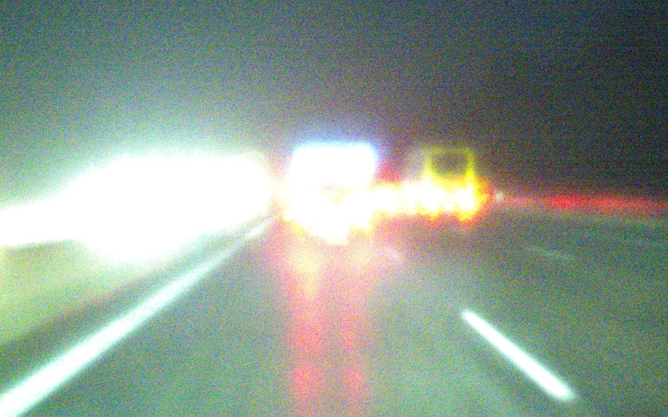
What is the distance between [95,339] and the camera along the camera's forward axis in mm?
12191

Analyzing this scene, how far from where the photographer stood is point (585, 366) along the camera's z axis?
10.6 m

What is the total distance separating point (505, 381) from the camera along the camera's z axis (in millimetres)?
9666

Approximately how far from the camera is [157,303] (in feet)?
53.4

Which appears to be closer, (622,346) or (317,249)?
(622,346)

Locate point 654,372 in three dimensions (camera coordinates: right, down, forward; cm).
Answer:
(273, 139, 1051)

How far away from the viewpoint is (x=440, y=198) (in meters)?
69.6

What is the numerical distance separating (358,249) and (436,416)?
20817mm

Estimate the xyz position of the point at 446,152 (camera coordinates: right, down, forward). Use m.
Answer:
(6.36, -3.15, 69.53)

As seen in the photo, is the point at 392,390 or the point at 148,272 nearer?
the point at 392,390

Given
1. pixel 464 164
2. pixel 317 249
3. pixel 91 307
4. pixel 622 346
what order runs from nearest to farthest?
pixel 622 346, pixel 91 307, pixel 317 249, pixel 464 164

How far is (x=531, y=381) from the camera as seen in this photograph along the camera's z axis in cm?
1043

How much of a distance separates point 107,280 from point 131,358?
6357 millimetres

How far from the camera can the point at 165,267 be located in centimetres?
2316

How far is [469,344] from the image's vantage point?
12.3 meters

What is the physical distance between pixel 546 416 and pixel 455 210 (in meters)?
61.5

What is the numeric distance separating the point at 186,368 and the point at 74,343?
7.30ft

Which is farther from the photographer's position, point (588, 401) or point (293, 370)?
point (293, 370)

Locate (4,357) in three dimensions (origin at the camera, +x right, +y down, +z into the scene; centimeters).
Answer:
(-298, 134, 1114)

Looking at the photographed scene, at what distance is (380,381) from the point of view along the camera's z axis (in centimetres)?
964

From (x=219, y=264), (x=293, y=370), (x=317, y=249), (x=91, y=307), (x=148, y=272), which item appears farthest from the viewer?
(x=317, y=249)

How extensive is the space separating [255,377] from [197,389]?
28.1 inches

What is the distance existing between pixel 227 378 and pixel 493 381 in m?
2.16
